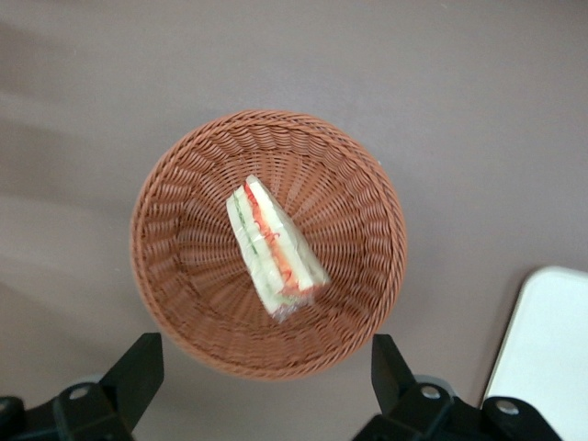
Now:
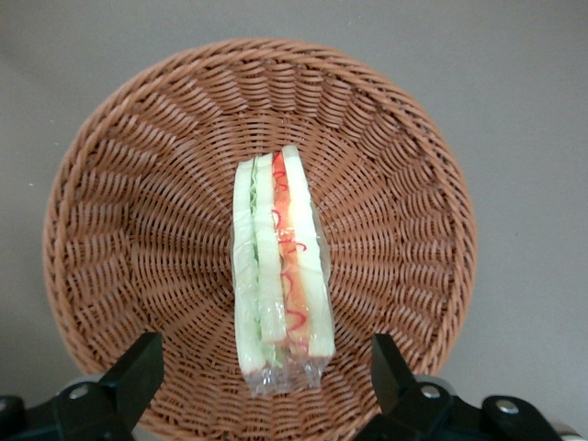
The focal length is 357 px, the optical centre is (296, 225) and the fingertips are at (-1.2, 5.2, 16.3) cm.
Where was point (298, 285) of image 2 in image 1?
[281, 256]
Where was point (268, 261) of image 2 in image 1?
[262, 251]
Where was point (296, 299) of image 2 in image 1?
[283, 264]
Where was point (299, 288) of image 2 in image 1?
[282, 258]
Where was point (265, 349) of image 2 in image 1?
[277, 298]
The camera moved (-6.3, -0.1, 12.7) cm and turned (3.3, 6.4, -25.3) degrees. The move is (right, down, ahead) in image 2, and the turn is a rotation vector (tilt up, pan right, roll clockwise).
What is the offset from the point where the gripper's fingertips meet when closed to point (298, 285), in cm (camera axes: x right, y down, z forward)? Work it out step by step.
Match in image 1: (281, 256)
Lens distortion: small
Without the rotation = (281, 256) rotated by (-3.3, -6.4, 25.3) degrees = (225, 258)
Disparity in x = 225 - 298 = -73 px
Pixels from centre = 225 - 296 = -71 px
Depth = (focal length × move right - pixels from centre × move ahead) / disparity = (357 × (-6.3) - (-71) × 12.7) / (-73) = (-2249.1 - (-901.7)) / (-73) = -1347.4 / (-73) = 18.5 cm
Right of the camera = (x - centre x) × depth / focal length = (298 - 296) × 18.5 / 357 = 0.1 cm
Down from the camera = (y - centre y) × depth / focal length = (285 - 225) × 18.5 / 357 = 3.1 cm
From the fingertips = (right, down, depth) - fingertips = (0.1, 3.1, 18.5) - (-1.2, 5.2, 16.3) = (1.3, -2.1, 2.2) cm
Between the fingers? no
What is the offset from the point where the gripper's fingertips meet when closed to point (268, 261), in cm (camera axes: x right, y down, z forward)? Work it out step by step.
Match in image 1: (262, 251)
Lens distortion: small
Without the rotation = (262, 251) rotated by (-3.3, -6.4, 25.3) degrees = (210, 246)
Disparity in x = 210 - 268 = -58 px
Pixels from centre = 210 - 296 = -86 px
Depth = (focal length × move right - pixels from centre × move ahead) / disparity = (357 × (-6.3) - (-86) × 12.7) / (-58) = (-2249.1 - (-1092.2)) / (-58) = -1156.9 / (-58) = 19.9 cm
Right of the camera = (x - centre x) × depth / focal length = (268 - 296) × 19.9 / 357 = -1.6 cm
Down from the camera = (y - centre y) × depth / focal length = (261 - 225) × 19.9 / 357 = 2.0 cm
From the fingertips = (right, down, depth) - fingertips = (-1.6, 2.0, 19.9) - (-1.2, 5.2, 16.3) = (-0.4, -3.2, 3.6) cm
Between the fingers? no
